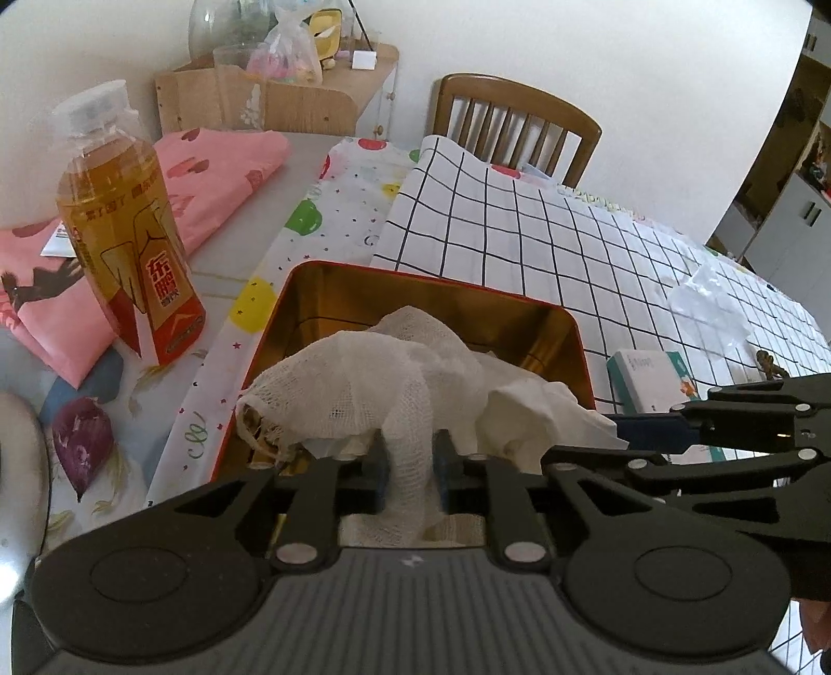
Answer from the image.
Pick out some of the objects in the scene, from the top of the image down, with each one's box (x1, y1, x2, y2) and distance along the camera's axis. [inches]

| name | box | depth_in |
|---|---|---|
| clear plastic bag | [247, 2, 324, 84] | 18.6 |
| wooden cabinet | [155, 44, 399, 140] | 18.6 |
| brown wooden chair | [433, 74, 601, 187] | 34.2 |
| brown rectangular box | [215, 261, 595, 475] | 9.8 |
| clear plastic bag | [667, 264, 751, 355] | 15.1 |
| white green small box | [607, 350, 725, 464] | 10.7 |

